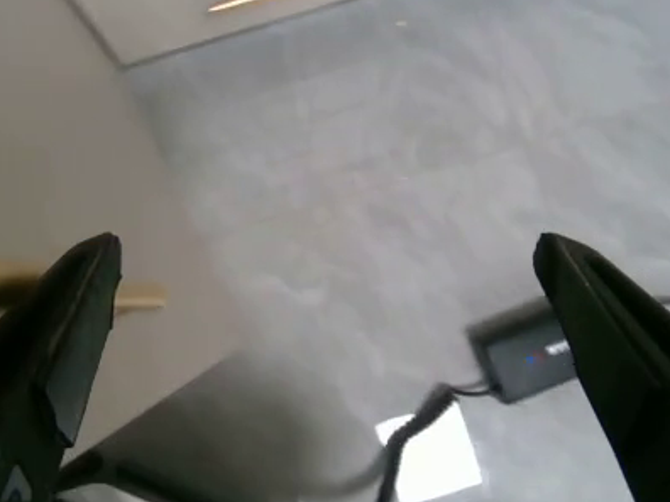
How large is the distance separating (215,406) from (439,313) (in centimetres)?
36.0

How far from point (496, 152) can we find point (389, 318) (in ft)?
0.997

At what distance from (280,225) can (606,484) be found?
0.623 metres

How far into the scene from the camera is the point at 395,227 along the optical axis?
33.41 inches

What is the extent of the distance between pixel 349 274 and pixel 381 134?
223 millimetres

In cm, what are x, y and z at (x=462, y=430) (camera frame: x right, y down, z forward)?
(18.9, 26.8, 83.7)

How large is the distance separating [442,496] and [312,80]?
2.173 ft

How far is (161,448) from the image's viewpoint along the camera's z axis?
0.788m

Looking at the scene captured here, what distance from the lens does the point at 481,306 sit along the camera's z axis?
2.788 feet

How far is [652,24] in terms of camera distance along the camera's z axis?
920 mm

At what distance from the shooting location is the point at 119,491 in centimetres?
54.3

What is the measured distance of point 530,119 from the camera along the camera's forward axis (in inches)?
34.78

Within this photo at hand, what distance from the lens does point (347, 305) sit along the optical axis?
2.735 feet

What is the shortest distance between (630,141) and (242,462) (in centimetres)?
77.2

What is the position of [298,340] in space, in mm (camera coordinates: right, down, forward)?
(-56, 135, 824)

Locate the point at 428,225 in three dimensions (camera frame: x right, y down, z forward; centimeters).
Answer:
(14.0, -3.8, 85.3)

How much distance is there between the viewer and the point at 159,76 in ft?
2.745

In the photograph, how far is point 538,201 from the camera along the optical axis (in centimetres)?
86.9
